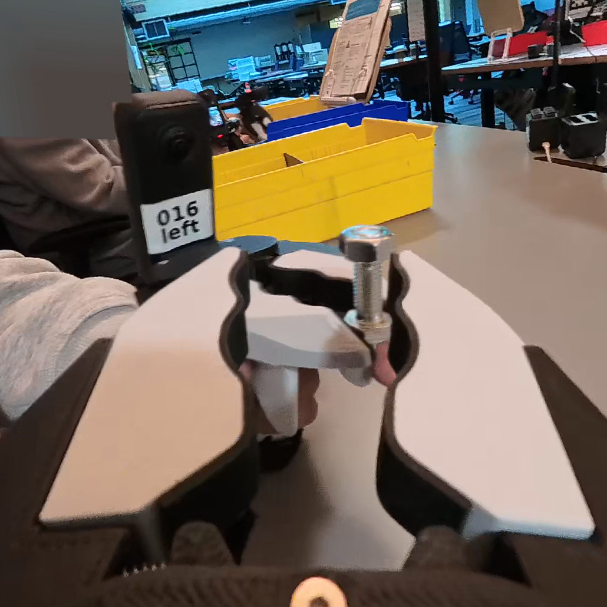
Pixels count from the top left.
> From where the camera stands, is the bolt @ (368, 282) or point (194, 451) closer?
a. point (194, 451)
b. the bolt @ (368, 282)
a
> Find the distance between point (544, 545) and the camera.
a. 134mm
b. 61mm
b
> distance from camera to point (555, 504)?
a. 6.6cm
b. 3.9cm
a
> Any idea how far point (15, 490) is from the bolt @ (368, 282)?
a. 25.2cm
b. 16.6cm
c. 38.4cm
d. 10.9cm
d
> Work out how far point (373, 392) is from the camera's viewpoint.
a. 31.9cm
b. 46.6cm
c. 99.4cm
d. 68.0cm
a
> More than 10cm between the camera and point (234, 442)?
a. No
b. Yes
a
